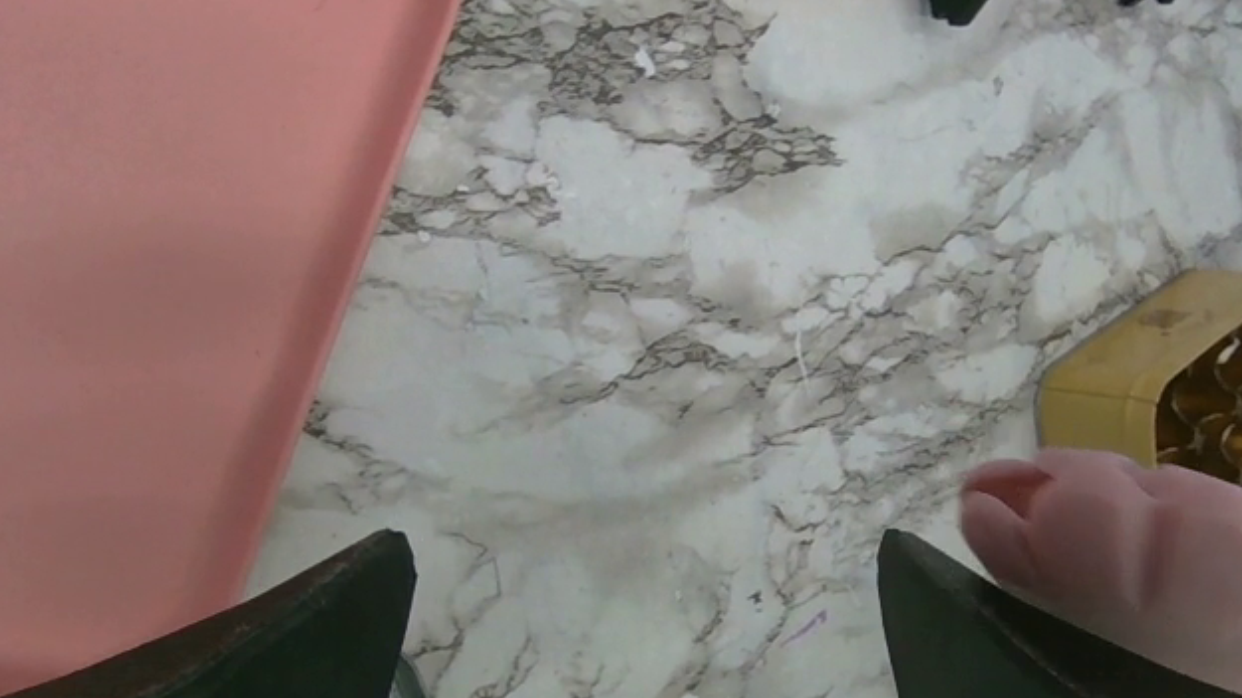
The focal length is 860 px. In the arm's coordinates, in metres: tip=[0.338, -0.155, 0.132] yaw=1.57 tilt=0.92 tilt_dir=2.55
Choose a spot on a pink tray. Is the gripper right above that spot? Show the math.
Pink tray: at (122, 120)
Spot straight below the gripper: (405, 457)
Gap right in the image ≈ -0.062 m
Gap up in the image ≈ 0.083 m
Image right, in the arm's axes = (cos(yaw), sin(yaw)) = (cos(1.57), sin(1.57)) = (0.001, 1.000)
Image up, in the arm's axes = (-sin(yaw), cos(yaw)) = (-1.000, 0.001)
Move = gap right × image right + gap up × image up = -0.062 × (0.001, 1.000) + 0.083 × (-1.000, 0.001) = (-0.083, -0.062) m
Goal = tip + move = (0.338, -0.155) + (-0.083, -0.062) = (0.255, -0.217) m
Distance to move = √((-0.083)² + (-0.062)²) = 0.104 m
Lined up (within 0.02 m)? 0.104 ≥ 0.02, so no
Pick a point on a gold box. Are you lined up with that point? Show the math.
Gold box: at (1175, 390)
Spot straight below the gripper: (405, 457)
Gap right in the image ≈ 0.361 m
Gap up in the image ≈ 0.002 m
Image right, in the arm's axes = (cos(yaw), sin(yaw)) = (cos(1.57), sin(1.57)) = (0.001, 1.000)
Image up, in the arm's axes = (-sin(yaw), cos(yaw)) = (-1.000, 0.001)
Move = gap right × image right + gap up × image up = 0.361 × (0.001, 1.000) + 0.002 × (-1.000, 0.001) = (-0.002, 0.361) m
Goal = tip + move = (0.338, -0.155) + (-0.002, 0.361) = (0.336, 0.206) m
Distance to move = √((-0.002)² + 0.361²) = 0.361 m
Lined up (within 0.02 m)? 0.361 ≥ 0.02, so no
